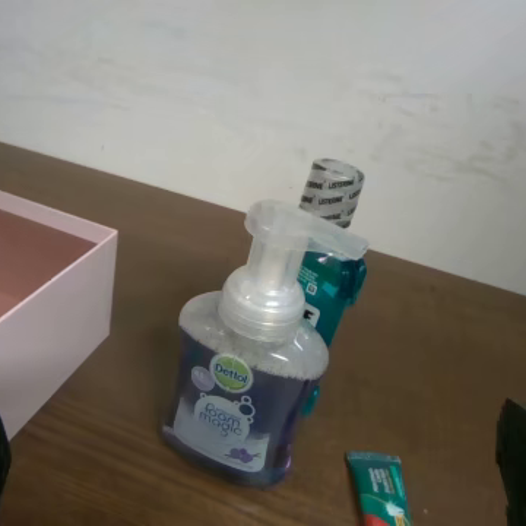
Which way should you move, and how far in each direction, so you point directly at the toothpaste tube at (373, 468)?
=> 8.7 cm to the right, 17.2 cm down
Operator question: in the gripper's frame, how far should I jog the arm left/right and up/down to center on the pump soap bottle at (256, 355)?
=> 1.0 cm to the right, 7.0 cm down
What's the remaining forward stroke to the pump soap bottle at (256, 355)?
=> 12.4 cm
